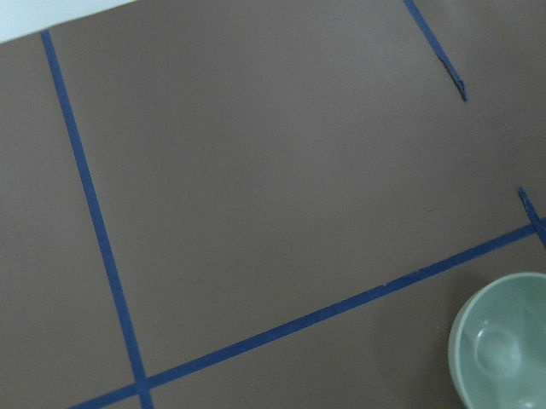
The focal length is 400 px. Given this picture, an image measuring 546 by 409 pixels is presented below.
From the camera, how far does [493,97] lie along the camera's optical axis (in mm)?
429

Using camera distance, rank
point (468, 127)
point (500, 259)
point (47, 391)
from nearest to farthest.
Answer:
point (47, 391) → point (500, 259) → point (468, 127)

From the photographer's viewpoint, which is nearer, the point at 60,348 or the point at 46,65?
the point at 60,348

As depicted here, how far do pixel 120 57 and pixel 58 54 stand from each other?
0.225ft

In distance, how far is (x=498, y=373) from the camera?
353mm

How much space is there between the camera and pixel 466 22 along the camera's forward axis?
1.489 feet

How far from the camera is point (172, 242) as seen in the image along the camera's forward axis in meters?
0.383

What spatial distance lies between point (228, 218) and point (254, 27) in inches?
8.75

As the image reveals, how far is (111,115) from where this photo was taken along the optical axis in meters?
0.416

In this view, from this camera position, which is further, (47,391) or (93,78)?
(93,78)

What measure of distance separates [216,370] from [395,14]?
427mm

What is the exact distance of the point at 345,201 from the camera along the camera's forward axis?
39.6cm

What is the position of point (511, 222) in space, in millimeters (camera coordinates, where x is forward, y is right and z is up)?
(393, 236, -16)

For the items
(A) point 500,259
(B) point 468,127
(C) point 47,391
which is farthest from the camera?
(B) point 468,127

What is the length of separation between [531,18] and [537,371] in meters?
0.385

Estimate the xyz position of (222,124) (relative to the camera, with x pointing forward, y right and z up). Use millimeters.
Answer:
(415, -53, 86)

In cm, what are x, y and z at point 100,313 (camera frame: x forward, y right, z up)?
(36.4, -15.9, -9.9)

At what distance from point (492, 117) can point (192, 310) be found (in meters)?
0.367

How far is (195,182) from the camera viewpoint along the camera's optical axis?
39.8 centimetres

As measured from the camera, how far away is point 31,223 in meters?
0.385

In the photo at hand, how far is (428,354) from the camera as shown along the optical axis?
1.185ft

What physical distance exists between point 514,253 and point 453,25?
264 millimetres
